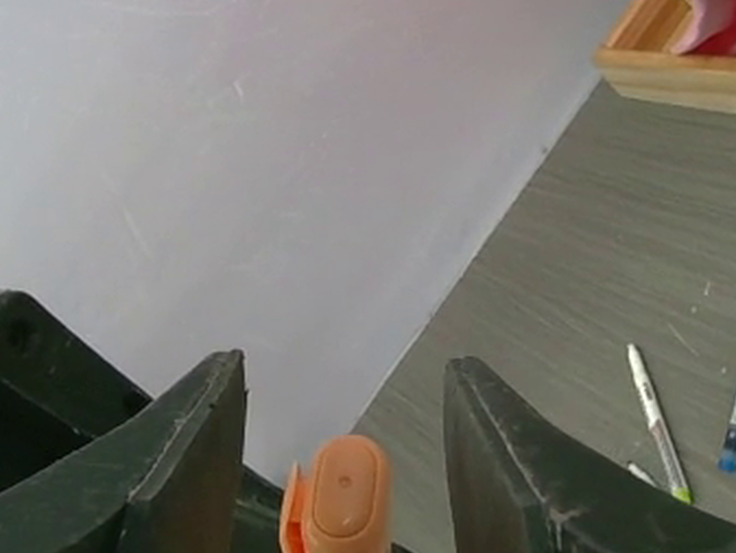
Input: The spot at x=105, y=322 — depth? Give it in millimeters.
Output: around 741 millimetres
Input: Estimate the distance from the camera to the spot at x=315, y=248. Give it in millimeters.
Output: around 798 millimetres
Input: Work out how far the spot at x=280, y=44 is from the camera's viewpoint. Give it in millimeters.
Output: around 727 millimetres
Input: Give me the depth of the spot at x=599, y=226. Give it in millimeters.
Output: around 704 millimetres
